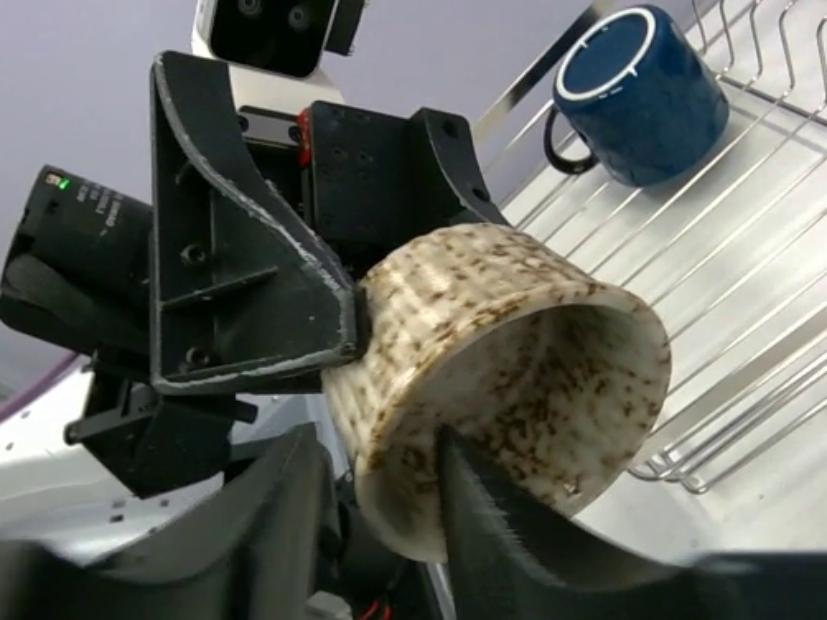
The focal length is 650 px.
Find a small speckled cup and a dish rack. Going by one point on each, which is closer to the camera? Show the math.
Small speckled cup: at (556, 365), depth ≈ 16.6 cm
Dish rack: at (760, 254), depth ≈ 39.4 cm
Comparison: 16.6 < 39.4
Answer: small speckled cup
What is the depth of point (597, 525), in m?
0.39
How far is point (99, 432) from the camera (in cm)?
30.7
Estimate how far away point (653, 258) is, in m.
0.45
